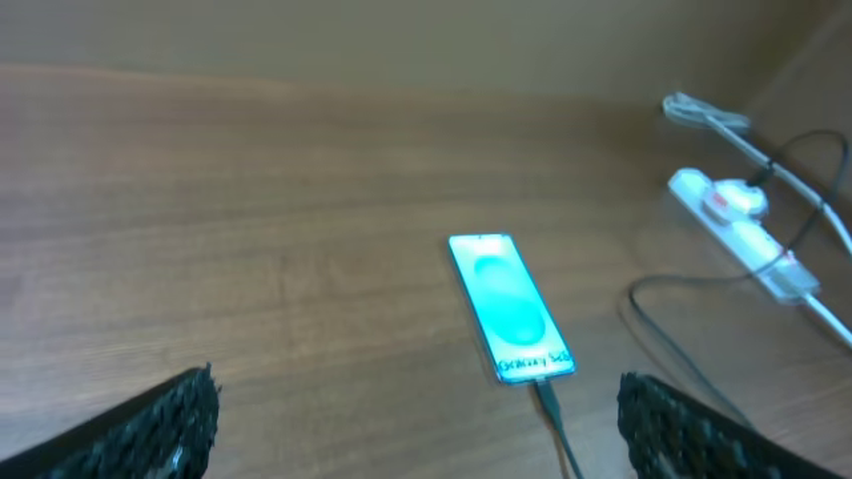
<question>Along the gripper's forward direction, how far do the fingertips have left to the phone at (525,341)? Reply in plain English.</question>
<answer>The fingertips would come level with the phone after a forward move of 20.3 centimeters.</answer>
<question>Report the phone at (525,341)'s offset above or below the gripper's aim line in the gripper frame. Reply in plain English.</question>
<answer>The up/down move of the end effector in its own frame that lines it up with the phone at (525,341) is 15.1 centimeters down.</answer>
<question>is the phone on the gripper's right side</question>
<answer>yes</answer>
